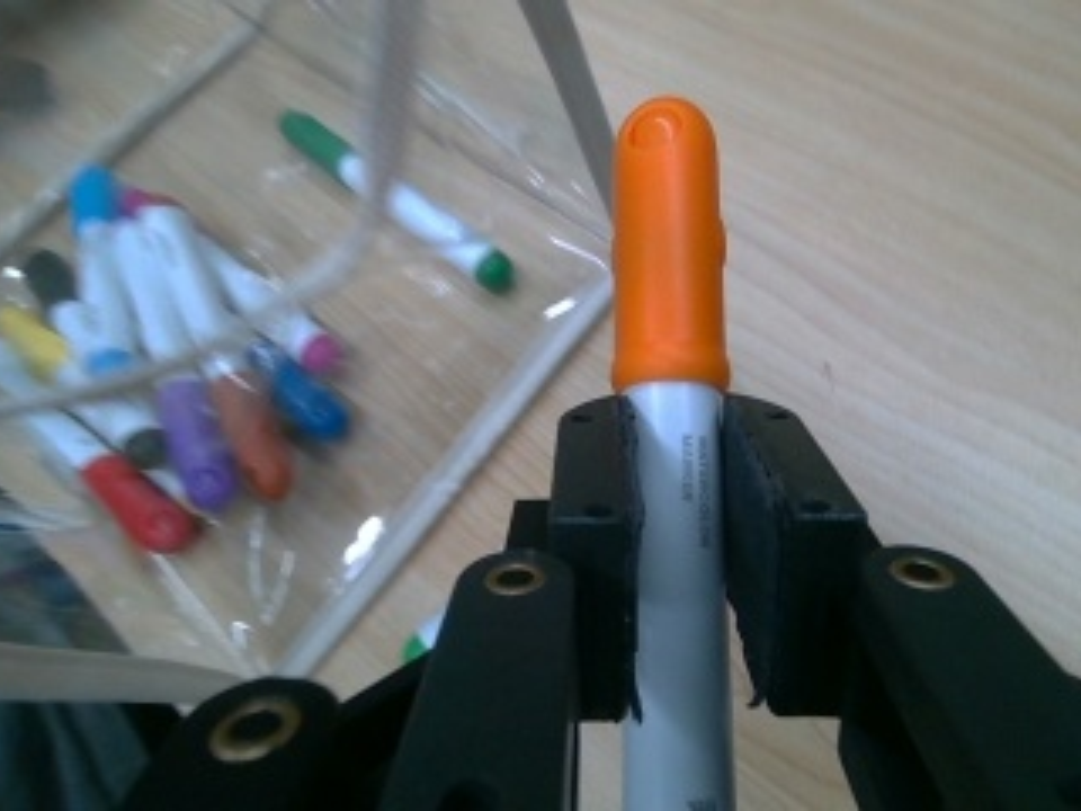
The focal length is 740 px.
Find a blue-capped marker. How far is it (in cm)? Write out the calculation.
Position in the image: (309, 407)
Opposite edges: (253, 348), (344, 438)
Size in the image = √((344 - 253)² + (438 - 348)²) = 128 px
Real size ≈ 4.8 cm
Distance from the camera = focal length · real size / size in the image = 740 · 4.8 / 128 = 27.8 cm
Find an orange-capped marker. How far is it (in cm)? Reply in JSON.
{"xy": [667, 234], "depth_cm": 11.9}
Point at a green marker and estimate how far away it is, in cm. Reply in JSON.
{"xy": [430, 224], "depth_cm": 28.9}
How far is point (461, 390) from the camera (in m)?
0.265
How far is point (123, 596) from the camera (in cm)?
25.2
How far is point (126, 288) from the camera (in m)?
0.277
